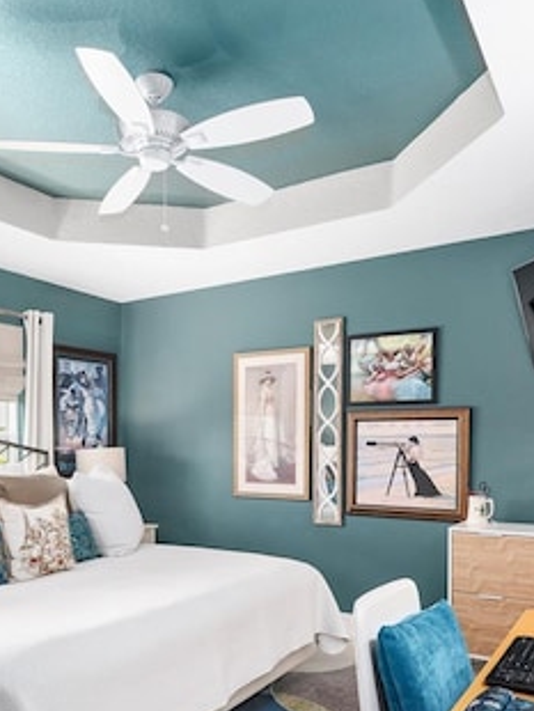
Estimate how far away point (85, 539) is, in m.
3.557
